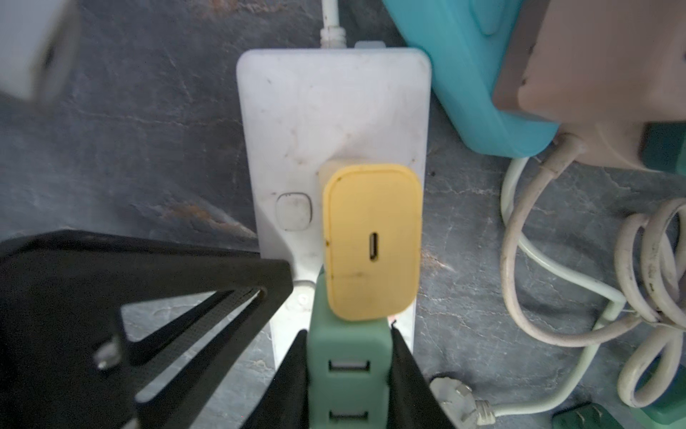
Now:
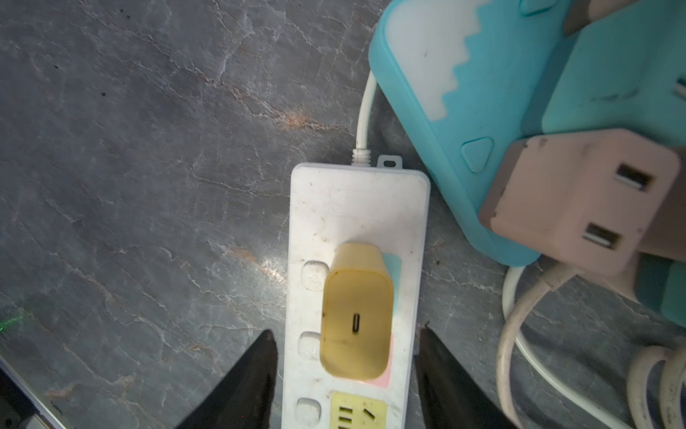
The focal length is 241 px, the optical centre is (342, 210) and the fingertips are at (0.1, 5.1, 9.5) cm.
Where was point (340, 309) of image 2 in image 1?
[350, 230]
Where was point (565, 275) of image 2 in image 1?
[568, 158]
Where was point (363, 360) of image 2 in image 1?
[387, 291]
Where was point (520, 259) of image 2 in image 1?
[534, 144]
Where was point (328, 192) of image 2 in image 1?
[296, 91]
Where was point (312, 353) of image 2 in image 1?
[304, 304]
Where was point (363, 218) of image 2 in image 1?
[348, 123]
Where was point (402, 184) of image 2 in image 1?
[398, 67]
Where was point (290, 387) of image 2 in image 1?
[283, 349]
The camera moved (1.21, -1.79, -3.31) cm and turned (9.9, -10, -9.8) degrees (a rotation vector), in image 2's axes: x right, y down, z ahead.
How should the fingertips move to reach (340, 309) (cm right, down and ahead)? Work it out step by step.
In image 1: (350, 230)
Lens distortion: small
Corrected for the turn = (350, 230) rotated by (-9.9, 10, 9.8) degrees = (386, 279)
Shift in x = 386 - 340 = 46 px
Pixels from centre = 386 - 342 = 44 px
Depth = (focal length × move right - pixels from centre × move ahead) / shift = (241 × 1.21 - 44 × (-3.31)) / 46 = (291.61 - (-145.64)) / 46 = 437.25 / 46 = 9.5 cm
Right of the camera ≈ -0.1 cm
Down from the camera ≈ 3.6 cm
From the fingertips = (right, down, depth) - fingertips = (-0.1, 3.6, 9.5) - (0.1, 5.1, 9.5) = (-0.2, -1.5, 0.0) cm
Would the fingertips close on that exact spot? maybe
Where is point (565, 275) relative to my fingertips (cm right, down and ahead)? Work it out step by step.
In image 1: (568, 158)
Lens distortion: small
Corrected for the turn = (568, 158) rotated by (-9.9, 10, 9.8) degrees = (664, 245)
Shift in x = 664 - 565 = 99 px
Pixels from centre = 664 - 342 = 322 px
Depth = (focal length × move right - pixels from centre × move ahead) / shift = (241 × 1.21 - 322 × (-3.31)) / 99 = (291.61 - (-1065.82)) / 99 = 1357.43 / 99 = 13.7 cm
Right of the camera ≈ 12.7 cm
Down from the camera ≈ 3.5 cm
From the fingertips = (right, down, depth) - fingertips = (12.7, 3.5, 13.7) - (0.1, 5.1, 9.5) = (12.6, -1.6, 4.2) cm
Would the fingertips close on that exact spot? no
